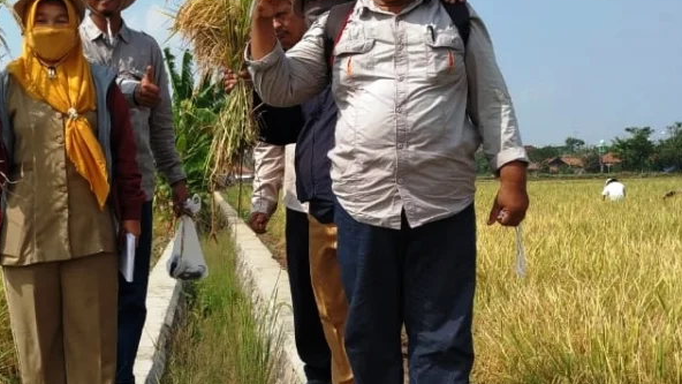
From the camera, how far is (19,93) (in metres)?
3.03

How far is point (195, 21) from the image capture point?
3876 mm

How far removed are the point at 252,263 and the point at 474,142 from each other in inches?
219

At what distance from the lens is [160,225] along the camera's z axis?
15.0m

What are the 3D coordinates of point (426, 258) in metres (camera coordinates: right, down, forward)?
(0.26, 0.21, 2.84)

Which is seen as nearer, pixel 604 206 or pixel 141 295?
pixel 141 295

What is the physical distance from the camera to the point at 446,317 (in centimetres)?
282

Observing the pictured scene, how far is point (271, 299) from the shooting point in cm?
570

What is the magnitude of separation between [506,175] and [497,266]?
3873 mm

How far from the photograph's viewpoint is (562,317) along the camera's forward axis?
3.96m

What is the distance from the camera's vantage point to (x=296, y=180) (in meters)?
3.51

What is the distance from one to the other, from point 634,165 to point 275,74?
272ft

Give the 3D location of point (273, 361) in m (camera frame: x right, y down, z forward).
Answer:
(-0.36, 0.91, 4.80)

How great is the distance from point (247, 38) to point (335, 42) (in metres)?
0.74

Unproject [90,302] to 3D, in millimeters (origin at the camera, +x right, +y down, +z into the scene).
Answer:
(-898, 397, 3139)

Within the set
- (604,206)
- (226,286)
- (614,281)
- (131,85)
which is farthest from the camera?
(604,206)

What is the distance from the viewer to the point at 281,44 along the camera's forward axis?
340 centimetres

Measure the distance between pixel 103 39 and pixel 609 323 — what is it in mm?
2284

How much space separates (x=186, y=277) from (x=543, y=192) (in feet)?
78.6

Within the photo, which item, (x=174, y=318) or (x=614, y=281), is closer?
(x=614, y=281)

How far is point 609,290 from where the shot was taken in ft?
15.1

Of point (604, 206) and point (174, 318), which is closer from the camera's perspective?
point (174, 318)

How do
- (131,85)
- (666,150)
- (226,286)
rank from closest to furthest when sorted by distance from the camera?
1. (131,85)
2. (226,286)
3. (666,150)
